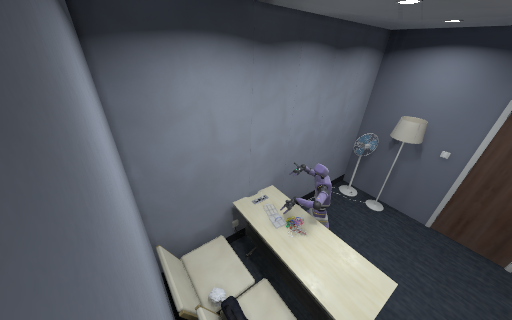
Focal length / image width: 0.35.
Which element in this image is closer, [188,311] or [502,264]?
[188,311]

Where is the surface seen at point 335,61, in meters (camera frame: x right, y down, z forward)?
(0.947, -1.173, 2.299)

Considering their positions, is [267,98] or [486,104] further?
[486,104]

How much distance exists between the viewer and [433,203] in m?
2.870

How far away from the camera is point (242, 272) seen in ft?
5.910

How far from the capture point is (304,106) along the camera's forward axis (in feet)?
7.590

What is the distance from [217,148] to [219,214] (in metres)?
0.847

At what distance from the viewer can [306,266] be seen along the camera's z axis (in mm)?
1588

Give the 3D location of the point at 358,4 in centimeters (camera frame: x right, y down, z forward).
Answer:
(76.0, -115.3, 143.1)

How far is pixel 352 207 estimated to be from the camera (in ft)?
10.855

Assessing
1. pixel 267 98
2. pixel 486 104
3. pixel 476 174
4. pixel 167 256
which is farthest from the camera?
pixel 476 174

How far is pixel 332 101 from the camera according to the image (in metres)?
2.612

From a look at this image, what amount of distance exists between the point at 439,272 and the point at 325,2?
322.6 centimetres

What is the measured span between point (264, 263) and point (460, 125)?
300.2cm

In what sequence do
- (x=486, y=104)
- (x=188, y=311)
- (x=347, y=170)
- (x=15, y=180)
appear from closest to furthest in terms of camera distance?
(x=15, y=180) < (x=188, y=311) < (x=486, y=104) < (x=347, y=170)

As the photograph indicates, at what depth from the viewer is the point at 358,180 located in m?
3.738

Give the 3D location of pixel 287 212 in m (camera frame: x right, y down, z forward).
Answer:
(0.344, 0.573, 2.108)

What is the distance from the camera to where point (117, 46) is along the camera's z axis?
111.5 centimetres

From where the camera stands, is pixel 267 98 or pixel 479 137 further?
pixel 479 137

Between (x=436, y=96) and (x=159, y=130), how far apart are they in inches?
131.39

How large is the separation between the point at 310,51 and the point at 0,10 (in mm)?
2252

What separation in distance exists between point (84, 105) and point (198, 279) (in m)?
1.785

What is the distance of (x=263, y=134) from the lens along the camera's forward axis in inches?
82.98
